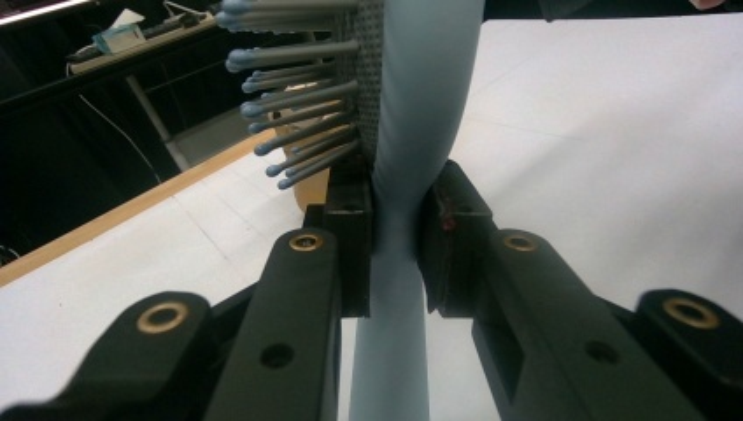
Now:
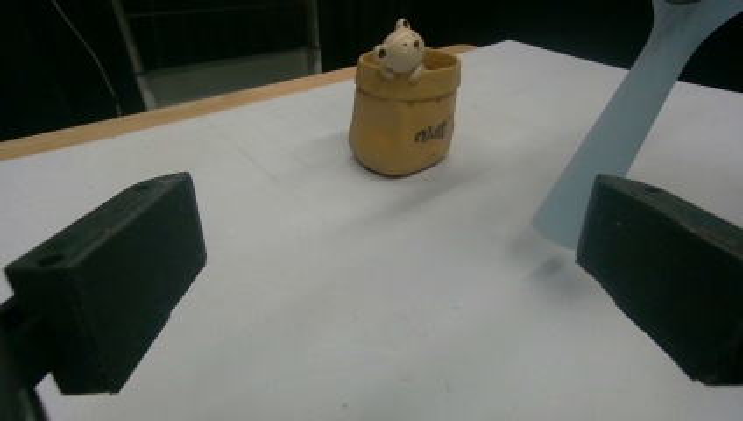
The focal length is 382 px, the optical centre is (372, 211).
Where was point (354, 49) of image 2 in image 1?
hidden
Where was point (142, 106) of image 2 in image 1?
[177, 169]
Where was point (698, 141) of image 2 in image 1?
[711, 90]
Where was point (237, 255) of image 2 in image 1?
hidden
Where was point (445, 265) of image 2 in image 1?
hidden
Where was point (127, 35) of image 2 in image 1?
[149, 110]
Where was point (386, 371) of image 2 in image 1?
out of view
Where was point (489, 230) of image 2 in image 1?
hidden
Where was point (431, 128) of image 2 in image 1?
hidden
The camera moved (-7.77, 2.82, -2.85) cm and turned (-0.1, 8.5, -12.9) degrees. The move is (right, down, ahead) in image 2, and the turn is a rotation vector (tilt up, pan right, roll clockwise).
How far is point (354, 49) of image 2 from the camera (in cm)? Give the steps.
In image 1: hidden, so can't triangulate
Depth by eye ≈ 199.5 cm
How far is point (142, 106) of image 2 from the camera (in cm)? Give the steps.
In image 1: (177, 169)
Lens distortion: small
With the camera's turn undone = (177, 169) rotated by (0.1, -8.5, 12.9) degrees = (116, 111)
Parallax in x = 116 - 142 = -26 px
Pixels from centre = 116 - 372 = -256 px
Depth = (focal length · move right - pixels from centre · move ahead) / parallax = (382 · (-7.77) - (-256) · (-2.85)) / (-26) = (-2968.14 - 729.6) / (-26) = -3697.74 / (-26) = 142.2 cm
